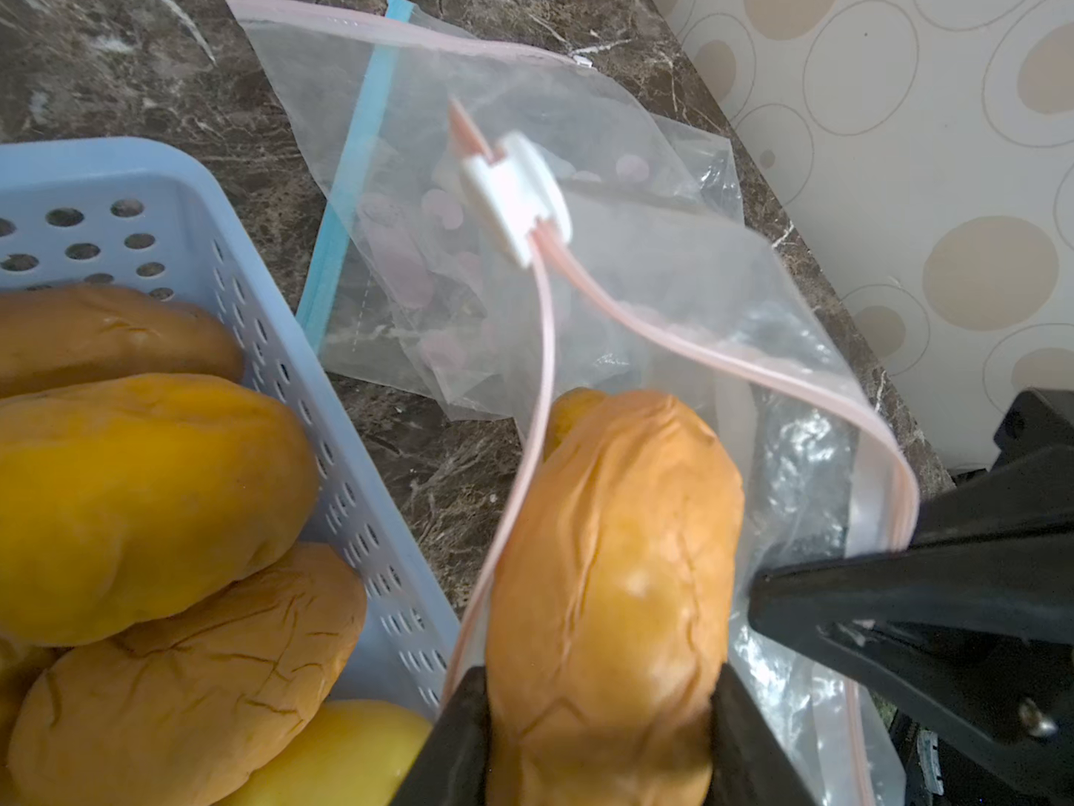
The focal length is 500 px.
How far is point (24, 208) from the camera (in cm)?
13.8
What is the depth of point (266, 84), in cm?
26.7
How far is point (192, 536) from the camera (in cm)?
12.2
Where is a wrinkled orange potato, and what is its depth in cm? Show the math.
Location: (606, 583)
Endpoints: (489, 613), (728, 640)
Span in pixels = √((728 - 489)² + (640 - 613)²) = 241 px
True span ≈ 4.0 cm
Distance = focal length × true span / span in pixels = 500 × 4.0 / 241 = 8.3 cm
